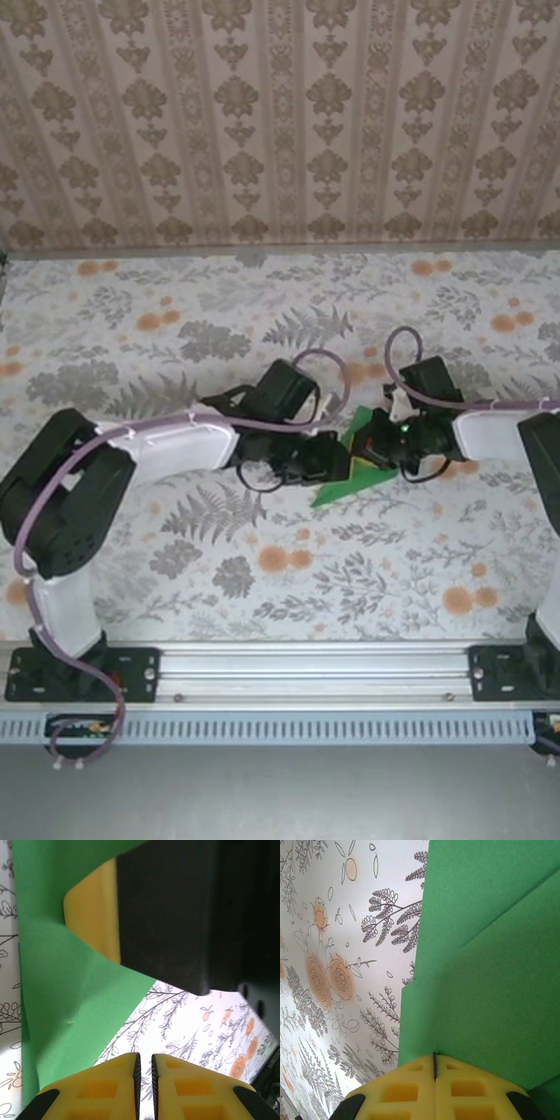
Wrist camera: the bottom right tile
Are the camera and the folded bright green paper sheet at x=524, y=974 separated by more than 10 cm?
No
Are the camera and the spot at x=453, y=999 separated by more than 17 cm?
No
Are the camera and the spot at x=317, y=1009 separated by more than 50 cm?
No
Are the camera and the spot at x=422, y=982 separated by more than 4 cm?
Yes
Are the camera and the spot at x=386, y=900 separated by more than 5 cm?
Yes
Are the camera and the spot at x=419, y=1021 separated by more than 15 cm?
No
